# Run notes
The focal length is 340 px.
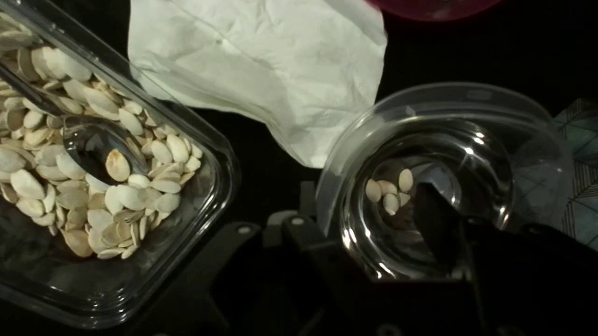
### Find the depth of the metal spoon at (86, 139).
I'd estimate 20.2 cm.

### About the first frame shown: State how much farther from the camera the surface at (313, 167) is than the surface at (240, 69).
4.1 cm, approximately.

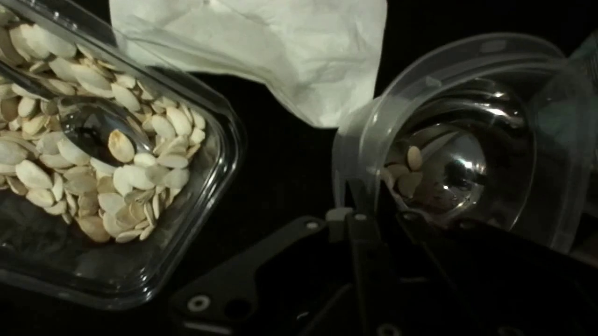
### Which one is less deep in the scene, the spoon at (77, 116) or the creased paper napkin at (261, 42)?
The spoon is closer to the camera.

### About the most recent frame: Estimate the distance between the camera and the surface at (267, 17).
Roughly 21.5 cm.

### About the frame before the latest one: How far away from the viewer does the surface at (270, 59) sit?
23.1 cm, roughly.

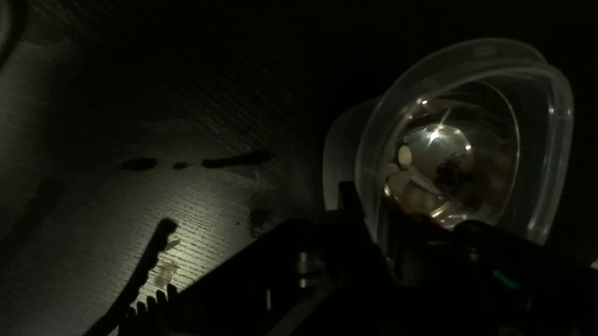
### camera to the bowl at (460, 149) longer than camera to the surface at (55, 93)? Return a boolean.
true

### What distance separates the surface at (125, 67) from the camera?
The surface at (125, 67) sits about 19.4 cm away.

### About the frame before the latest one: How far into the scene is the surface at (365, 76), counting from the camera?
Depth: 24.5 cm.

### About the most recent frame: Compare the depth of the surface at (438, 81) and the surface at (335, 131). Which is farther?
I'd go with the surface at (335, 131).

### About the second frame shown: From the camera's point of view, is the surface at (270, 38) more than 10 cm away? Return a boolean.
true

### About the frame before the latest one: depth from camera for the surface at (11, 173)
Around 20.0 cm.

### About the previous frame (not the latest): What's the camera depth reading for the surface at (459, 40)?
That's 25.4 cm.

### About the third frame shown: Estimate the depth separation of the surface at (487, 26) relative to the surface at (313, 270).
About 14.7 cm further away.

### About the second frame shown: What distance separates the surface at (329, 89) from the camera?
That's 24.3 cm.

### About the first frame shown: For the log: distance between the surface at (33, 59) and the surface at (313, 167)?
Looks like 18.4 cm.

